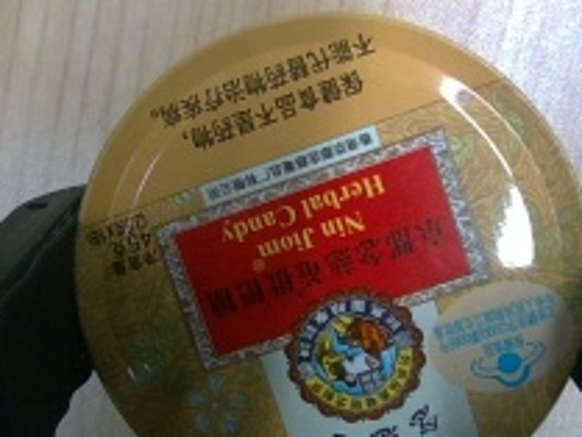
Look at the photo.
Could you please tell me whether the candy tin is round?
Yes, the candy tin is round.

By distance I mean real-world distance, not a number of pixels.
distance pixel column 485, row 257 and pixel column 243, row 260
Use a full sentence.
The 3D distance between pixel column 485, row 257 and pixel column 243, row 260 comes to 0.030 m.

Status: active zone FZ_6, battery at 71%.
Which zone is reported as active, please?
FZ_6

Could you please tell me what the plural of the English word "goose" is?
Geese

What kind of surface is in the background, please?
A light wood-grain surface

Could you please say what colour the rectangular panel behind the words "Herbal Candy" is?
The panel behind those words is red.

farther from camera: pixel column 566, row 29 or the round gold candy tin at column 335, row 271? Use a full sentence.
From the camera's viewpoint, the farther of pixel column 566, row 29 and the round gold candy tin at column 335, row 271 is pixel column 566, row 29.

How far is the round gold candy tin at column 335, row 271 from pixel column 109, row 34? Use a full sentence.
The real-world distance between the round gold candy tin at column 335, row 271 and pixel column 109, row 34 is approximately 0.062 m.

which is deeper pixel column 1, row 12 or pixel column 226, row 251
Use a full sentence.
Between pixel column 1, row 12 and pixel column 226, row 251, the more distant from the lens is pixel column 1, row 12.

